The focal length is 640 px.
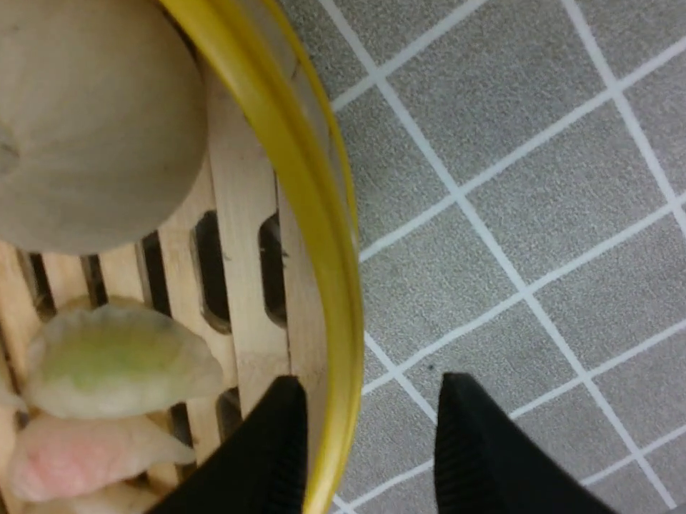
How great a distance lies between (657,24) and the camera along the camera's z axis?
0.143 metres

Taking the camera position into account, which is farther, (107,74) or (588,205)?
(588,205)

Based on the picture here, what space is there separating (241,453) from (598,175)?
11.7cm

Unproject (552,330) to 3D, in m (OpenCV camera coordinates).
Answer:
(0.061, 0.021, 0.187)

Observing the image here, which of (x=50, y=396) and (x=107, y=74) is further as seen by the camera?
(x=50, y=396)

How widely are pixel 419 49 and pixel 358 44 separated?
1.4cm

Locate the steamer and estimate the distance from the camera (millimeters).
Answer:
(326,214), 111 millimeters

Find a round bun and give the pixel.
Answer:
[43,121]

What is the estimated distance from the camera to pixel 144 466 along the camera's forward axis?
0.555 ft

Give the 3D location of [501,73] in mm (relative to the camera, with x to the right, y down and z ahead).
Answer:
(37, -42, 148)

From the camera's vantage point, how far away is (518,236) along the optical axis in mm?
170

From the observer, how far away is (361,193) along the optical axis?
162 mm

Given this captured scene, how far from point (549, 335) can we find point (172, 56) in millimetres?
129

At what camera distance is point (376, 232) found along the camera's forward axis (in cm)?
16.8

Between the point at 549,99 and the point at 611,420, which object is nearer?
the point at 549,99

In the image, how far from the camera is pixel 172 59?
11.8 centimetres

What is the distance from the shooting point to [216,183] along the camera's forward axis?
0.451 ft

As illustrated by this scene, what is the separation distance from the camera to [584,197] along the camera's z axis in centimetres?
16.4

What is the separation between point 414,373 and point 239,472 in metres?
0.116
